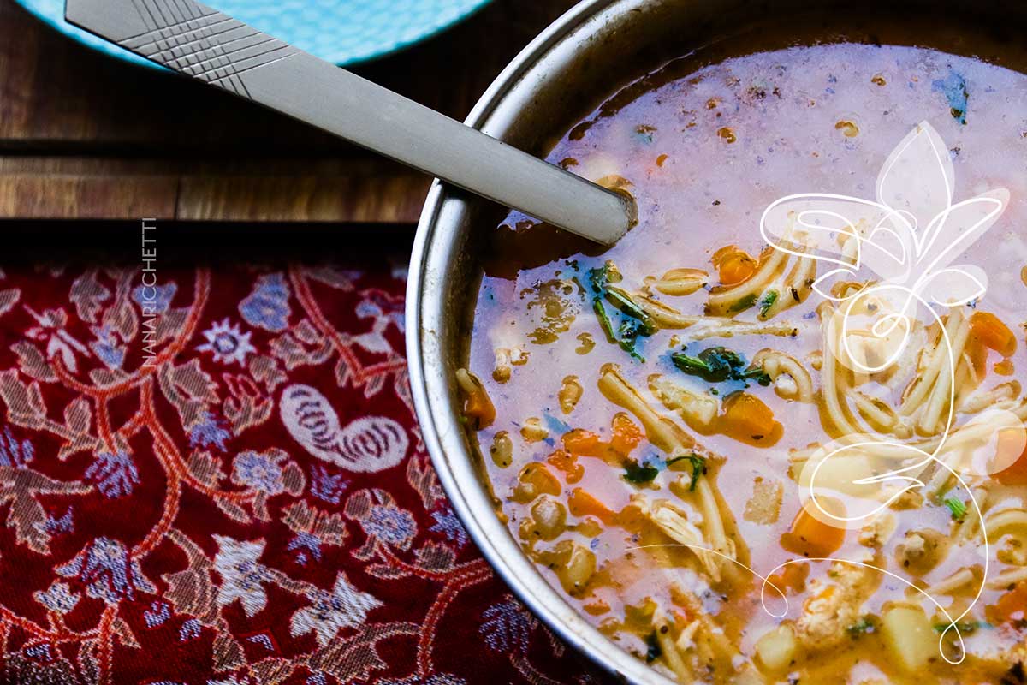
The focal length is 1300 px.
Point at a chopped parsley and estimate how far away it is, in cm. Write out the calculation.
Pixel: (622, 305)
Opposite edges: (596, 268), (644, 360)
Apparent span = sqrt((644 - 596)**2 + (360 - 268)**2) = 104 px
Physical span ~ 3.1 cm
Distance = focal length * physical span / apparent span = 1300 * 3.1 / 104 = 38.8 cm
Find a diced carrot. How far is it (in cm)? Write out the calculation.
Pixel: (815, 533)
Opposite edges: (785, 549), (843, 509)
Apparent span = sqrt((843 - 785)**2 + (549 - 509)**2) = 70 px
Physical span ~ 2.0 cm
Distance = focal length * physical span / apparent span = 1300 * 2.0 / 70 = 37.1 cm
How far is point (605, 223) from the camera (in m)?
0.389
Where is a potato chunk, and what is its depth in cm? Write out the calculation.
Pixel: (909, 637)
Opposite edges: (894, 606), (923, 667)
Apparent span = sqrt((923 - 894)**2 + (667 - 606)**2) = 68 px
Physical span ~ 1.9 cm
Distance = focal length * physical span / apparent span = 1300 * 1.9 / 68 = 36.3 cm
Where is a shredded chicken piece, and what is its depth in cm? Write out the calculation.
Pixel: (834, 606)
Opposite edges: (806, 648), (862, 566)
Apparent span = sqrt((862 - 806)**2 + (648 - 566)**2) = 99 px
Physical span ~ 2.8 cm
Distance = focal length * physical span / apparent span = 1300 * 2.8 / 99 = 36.8 cm
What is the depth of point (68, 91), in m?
0.480
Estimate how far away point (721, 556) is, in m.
0.376
